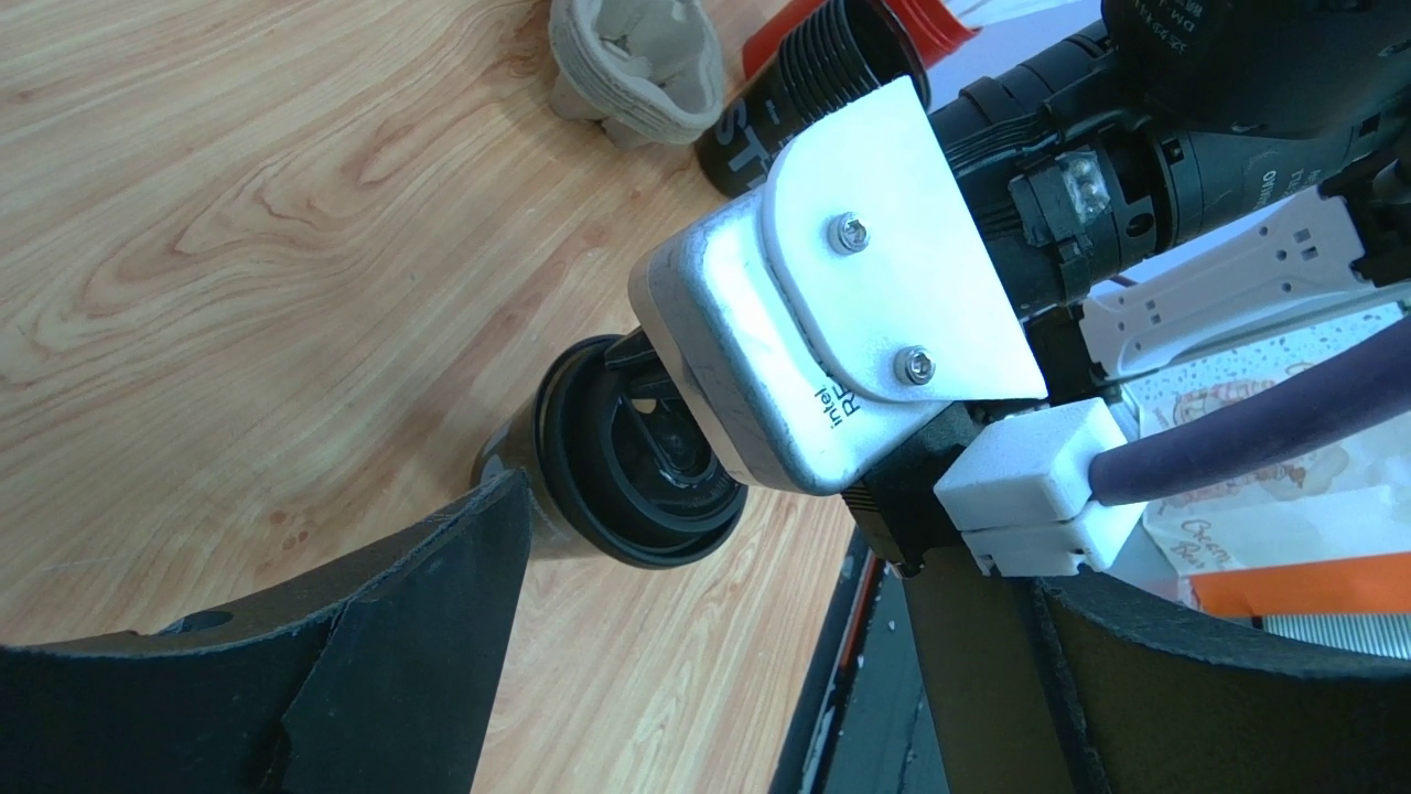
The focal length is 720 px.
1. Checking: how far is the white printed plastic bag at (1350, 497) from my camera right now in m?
It's 0.744 metres away.
